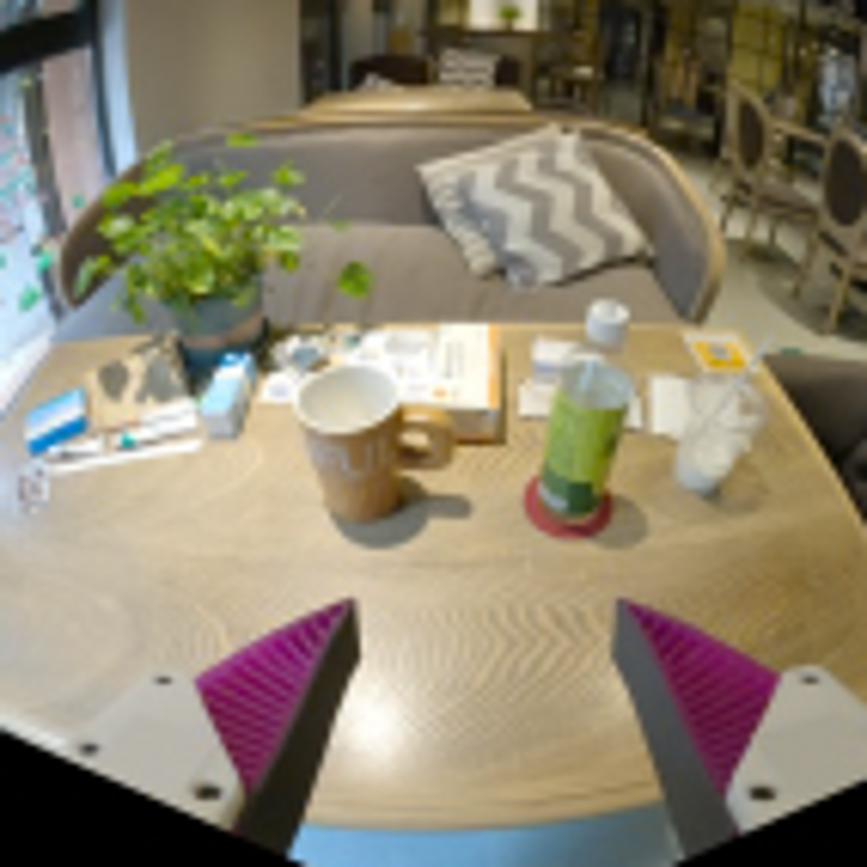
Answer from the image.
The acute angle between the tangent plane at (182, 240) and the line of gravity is 46 deg.
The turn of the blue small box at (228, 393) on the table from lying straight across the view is 88 deg.
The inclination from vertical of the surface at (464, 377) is 90 deg.
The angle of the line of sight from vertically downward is 45 deg.
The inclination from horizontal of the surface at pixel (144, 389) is 26 deg.
